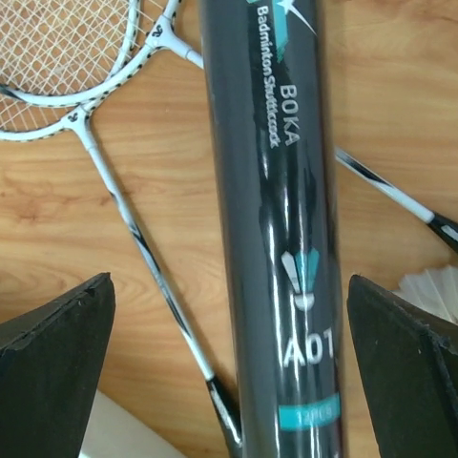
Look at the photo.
To set a cup at the far left of the pair in the image, next to which object should it go, the feather shuttlecock or the tube?
[A] the tube
[B] the feather shuttlecock
Answer:
A
If something is placed just left of the tube in the picture, is it on the side of the tube that faces the feather shuttlecock?
[A] no
[B] yes
Answer:
A
When handing tools across in bottom-to-top image order, which of the tube or the feather shuttlecock passes over first?
[A] the feather shuttlecock
[B] the tube
Answer:
A
Treated as a south-up map, would the feather shuttlecock lie to the south of the tube?
[A] no
[B] yes
Answer:
A
